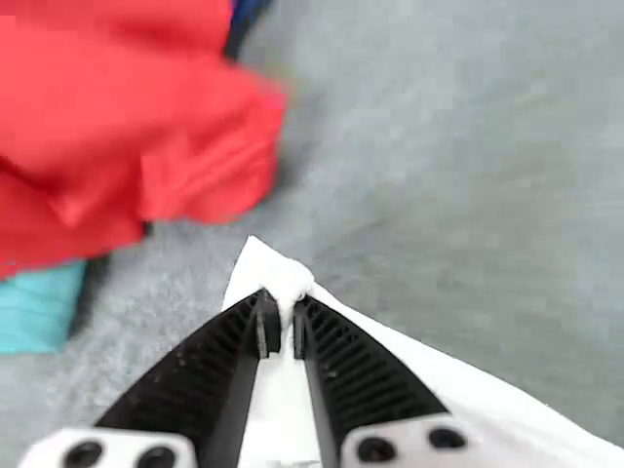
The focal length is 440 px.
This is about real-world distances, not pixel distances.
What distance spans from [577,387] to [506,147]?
0.132 meters

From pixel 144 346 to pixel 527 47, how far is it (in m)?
0.239

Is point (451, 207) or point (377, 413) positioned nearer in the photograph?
point (377, 413)

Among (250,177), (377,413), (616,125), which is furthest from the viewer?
(616,125)

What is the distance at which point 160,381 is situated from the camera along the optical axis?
0.090m

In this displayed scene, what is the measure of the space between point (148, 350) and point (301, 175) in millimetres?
111

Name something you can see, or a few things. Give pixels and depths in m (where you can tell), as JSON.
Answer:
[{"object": "white shirt", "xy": [293, 283]}, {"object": "red shirt", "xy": [128, 128]}, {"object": "teal shirt", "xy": [34, 303], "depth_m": 0.184}]

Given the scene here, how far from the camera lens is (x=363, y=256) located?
0.222m

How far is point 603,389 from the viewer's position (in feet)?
0.777

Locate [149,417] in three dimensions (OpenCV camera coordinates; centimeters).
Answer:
(-2.7, 3.4, 8.0)

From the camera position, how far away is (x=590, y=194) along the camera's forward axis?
231 millimetres

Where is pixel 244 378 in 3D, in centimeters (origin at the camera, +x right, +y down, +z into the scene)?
(-1.3, 3.4, 10.2)

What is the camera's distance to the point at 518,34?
0.222m

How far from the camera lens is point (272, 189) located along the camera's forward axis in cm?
21.7

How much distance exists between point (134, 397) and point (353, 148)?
161 mm

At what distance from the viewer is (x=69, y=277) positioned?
19.4cm

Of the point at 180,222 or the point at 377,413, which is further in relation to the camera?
the point at 180,222

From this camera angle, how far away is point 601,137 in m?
0.230
